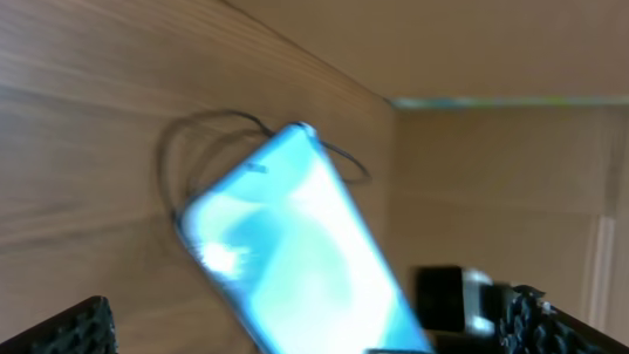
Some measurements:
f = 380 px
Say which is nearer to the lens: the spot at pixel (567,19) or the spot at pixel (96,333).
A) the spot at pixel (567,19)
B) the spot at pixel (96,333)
B)
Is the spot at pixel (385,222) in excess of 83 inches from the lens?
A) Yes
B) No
B)
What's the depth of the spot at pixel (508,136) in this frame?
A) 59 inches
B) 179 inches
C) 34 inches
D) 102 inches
C)
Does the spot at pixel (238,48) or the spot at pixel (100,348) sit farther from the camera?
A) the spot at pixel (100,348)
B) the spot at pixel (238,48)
B)
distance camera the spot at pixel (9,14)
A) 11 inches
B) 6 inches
A)
